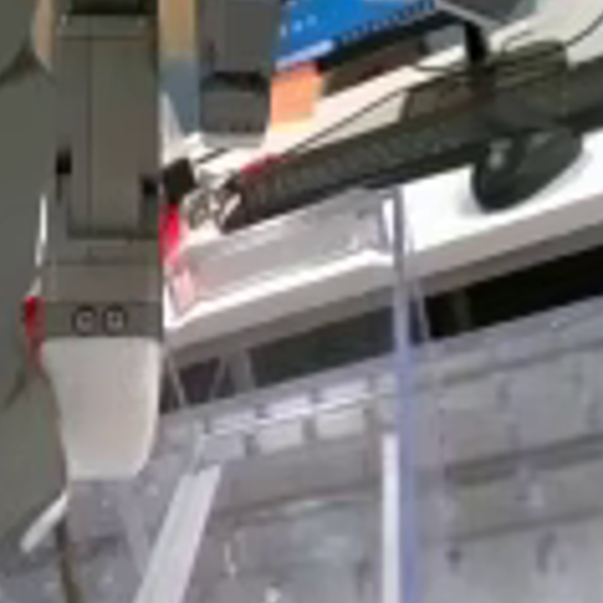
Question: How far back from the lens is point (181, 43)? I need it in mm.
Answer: The camera is 2596 mm from point (181, 43).

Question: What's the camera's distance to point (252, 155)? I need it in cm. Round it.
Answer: 112 cm or so.

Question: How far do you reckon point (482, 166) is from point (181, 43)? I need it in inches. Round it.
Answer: It comes to 86 in.

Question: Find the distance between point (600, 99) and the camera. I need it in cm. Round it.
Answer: I'd say 68 cm.

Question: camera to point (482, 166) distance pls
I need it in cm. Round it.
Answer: 59 cm from the camera.

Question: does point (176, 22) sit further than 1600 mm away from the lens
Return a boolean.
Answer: true

